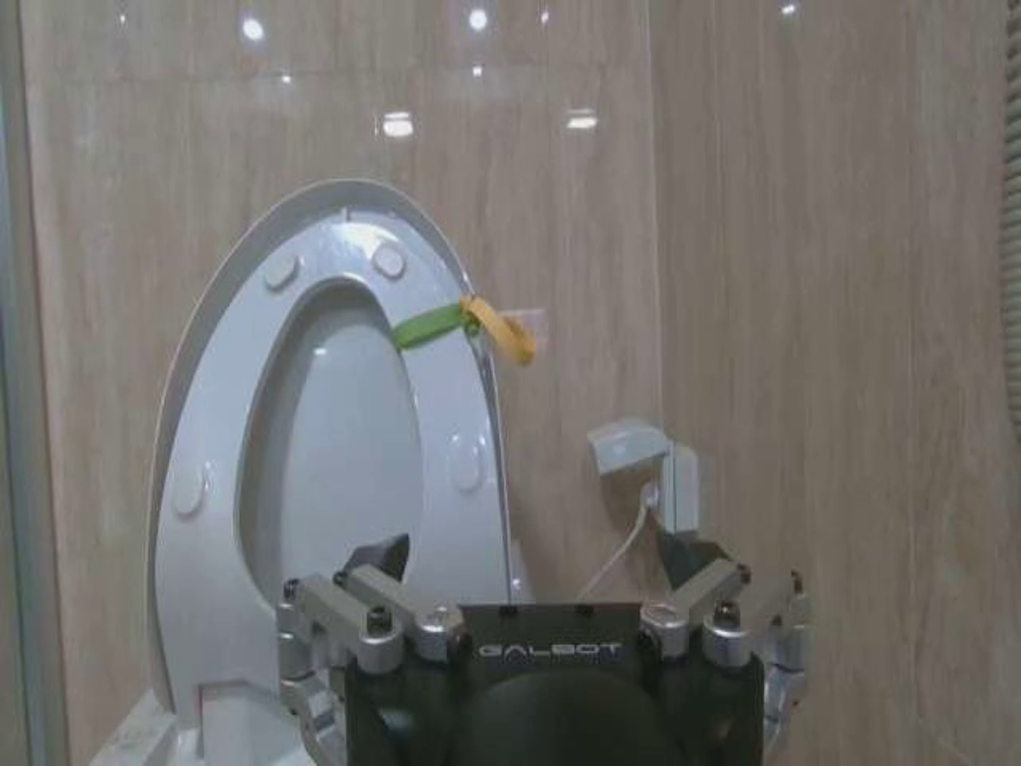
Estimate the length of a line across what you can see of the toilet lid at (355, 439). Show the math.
True size ~ 38.4 cm
Edge pixels: (153, 455), (498, 429)
Apparent size = sqrt((498 - 153)**2 + (455 - 429)**2) = 346 px
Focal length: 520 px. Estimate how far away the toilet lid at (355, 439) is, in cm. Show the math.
Distance from the camera = focal length * true size / apparent size = 520 * 38.4 / 346 = 57.7 cm
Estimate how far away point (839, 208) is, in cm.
43.7
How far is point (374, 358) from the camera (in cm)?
64.0
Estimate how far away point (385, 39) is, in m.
0.881
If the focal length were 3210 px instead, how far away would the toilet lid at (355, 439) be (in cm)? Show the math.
Distance from the camera = focal length * true size / apparent size = 3210 * 38.4 / 346 = 356.3 cm
